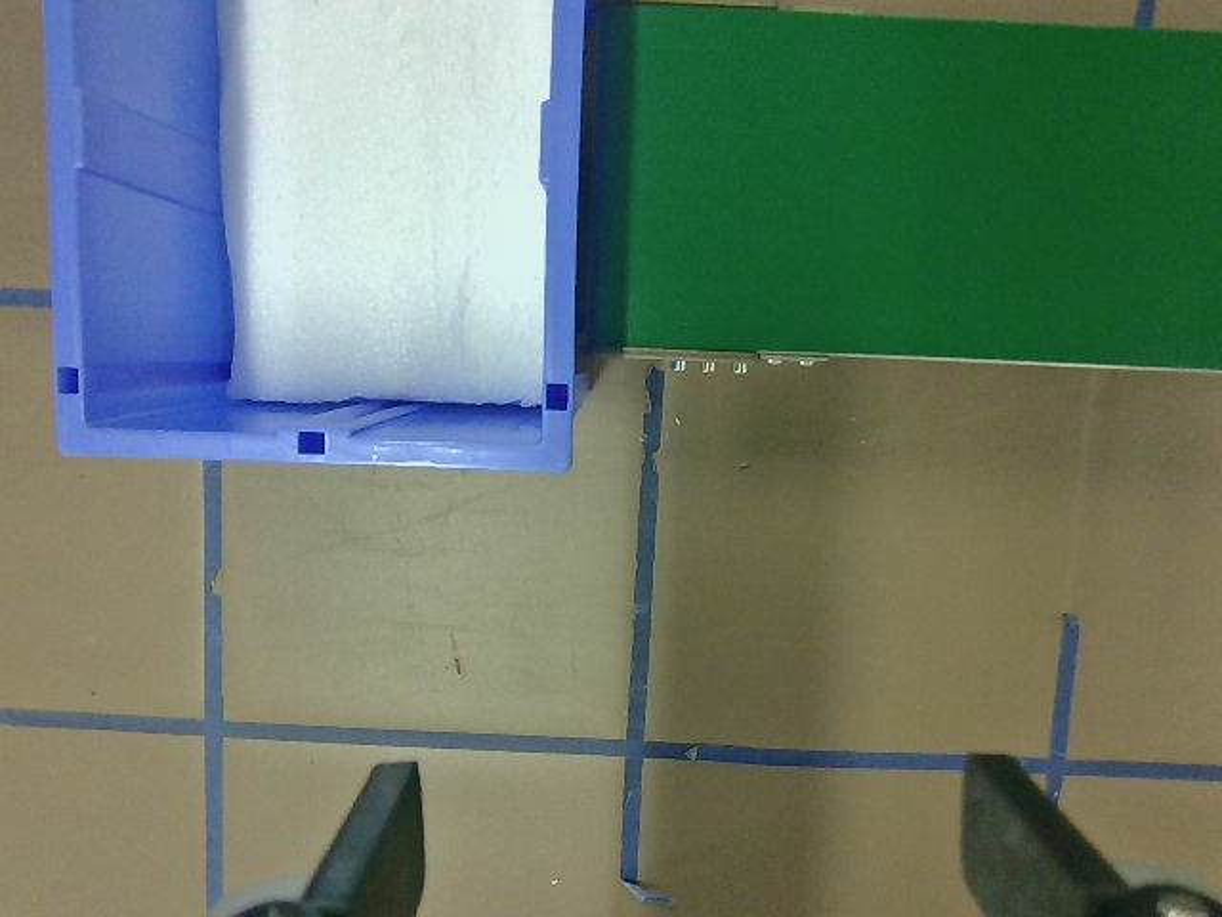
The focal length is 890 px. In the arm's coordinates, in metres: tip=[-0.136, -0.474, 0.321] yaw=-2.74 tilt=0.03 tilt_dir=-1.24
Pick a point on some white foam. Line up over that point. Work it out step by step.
White foam: pixel (388, 205)
Spot straight below the gripper: (642, 517)
Error right in the image ≈ -0.122 m
Error up in the image ≈ 0.163 m
Image right, in the arm's axes = (cos(yaw), sin(yaw)) = (cos(-2.74), sin(-2.74)) = (-0.920, -0.391)
Image up, in the arm's axes = (-sin(yaw), cos(yaw)) = (0.391, -0.920)
Move = error right * image right + error up * image up = -0.122 * (-0.920, -0.391) + 0.163 * (0.391, -0.920) = (0.176, -0.102) m
New position = tip + move = (-0.136, -0.474) + (0.176, -0.102) = (0.040, -0.576) m
Length of the move = sqrt(0.176^2 + (-0.102)^2) = 0.203 m
Lined up before moving (within 0.02 m)? 0.203 >= 0.02, so no
